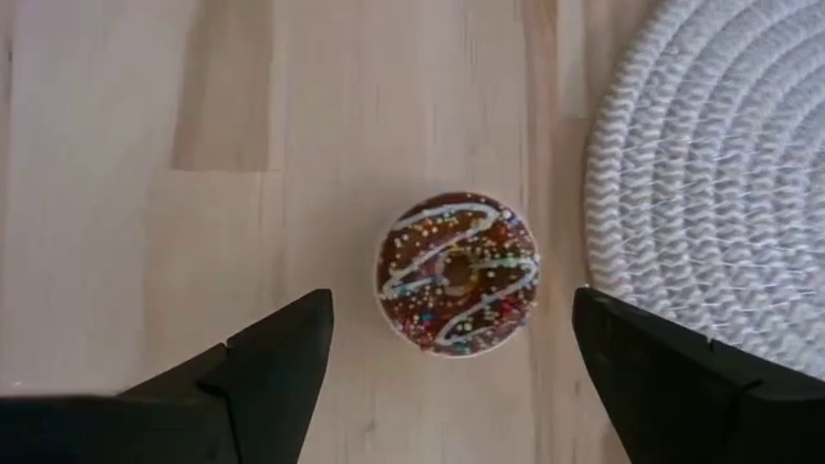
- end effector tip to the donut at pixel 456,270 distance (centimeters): 1.1
